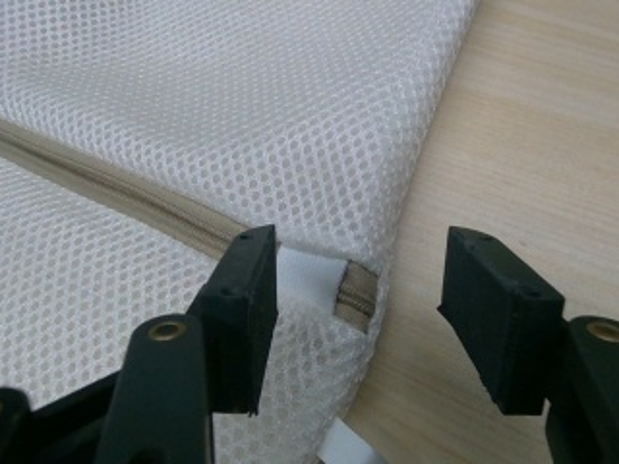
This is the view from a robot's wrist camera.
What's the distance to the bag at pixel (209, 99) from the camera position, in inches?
6.3 inches
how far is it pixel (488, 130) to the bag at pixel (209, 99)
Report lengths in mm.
103 millimetres
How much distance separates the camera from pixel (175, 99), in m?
0.162 metres
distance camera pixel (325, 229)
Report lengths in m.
0.112 metres
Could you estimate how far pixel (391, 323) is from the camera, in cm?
12.4 centimetres
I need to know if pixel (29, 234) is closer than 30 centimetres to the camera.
yes
